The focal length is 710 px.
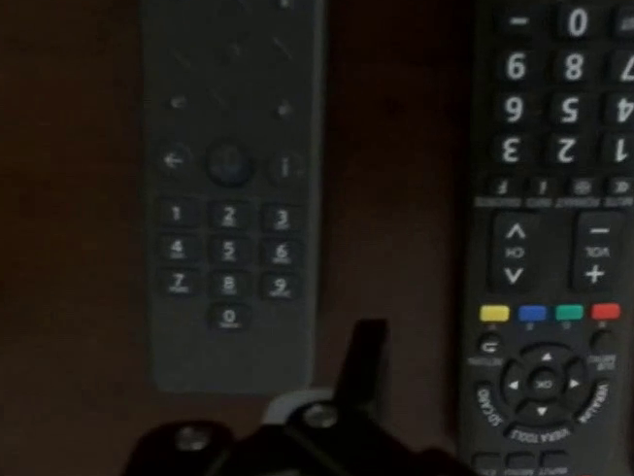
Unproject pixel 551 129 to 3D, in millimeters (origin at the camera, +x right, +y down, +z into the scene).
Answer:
(61, -28, 178)

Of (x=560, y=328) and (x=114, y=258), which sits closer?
(x=560, y=328)

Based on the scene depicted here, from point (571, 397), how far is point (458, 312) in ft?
0.15

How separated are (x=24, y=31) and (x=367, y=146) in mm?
94

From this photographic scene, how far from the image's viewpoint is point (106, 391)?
0.24 metres

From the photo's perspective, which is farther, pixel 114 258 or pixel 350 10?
pixel 114 258

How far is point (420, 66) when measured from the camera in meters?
0.20

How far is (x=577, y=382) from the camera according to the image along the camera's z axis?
0.635ft

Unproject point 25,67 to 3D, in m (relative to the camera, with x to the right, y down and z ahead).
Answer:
(-0.076, -0.045, 0.209)

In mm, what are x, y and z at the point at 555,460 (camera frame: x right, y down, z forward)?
(70, 66, 200)

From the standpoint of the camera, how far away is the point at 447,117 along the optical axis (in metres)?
0.20

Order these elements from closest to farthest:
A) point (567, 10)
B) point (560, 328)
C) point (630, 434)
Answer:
1. point (567, 10)
2. point (560, 328)
3. point (630, 434)

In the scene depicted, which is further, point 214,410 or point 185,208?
point 214,410

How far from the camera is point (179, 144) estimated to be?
0.615ft

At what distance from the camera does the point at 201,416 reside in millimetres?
244

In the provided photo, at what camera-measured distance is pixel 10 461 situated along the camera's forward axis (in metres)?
0.26

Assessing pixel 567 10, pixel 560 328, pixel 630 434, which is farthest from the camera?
pixel 630 434

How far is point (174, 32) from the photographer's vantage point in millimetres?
180

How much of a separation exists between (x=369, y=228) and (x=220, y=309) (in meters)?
0.05

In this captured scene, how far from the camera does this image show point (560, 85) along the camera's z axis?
0.572 feet

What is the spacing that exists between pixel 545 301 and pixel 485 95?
0.06 m

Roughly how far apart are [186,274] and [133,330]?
0.05 m

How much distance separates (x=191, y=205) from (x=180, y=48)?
0.04m
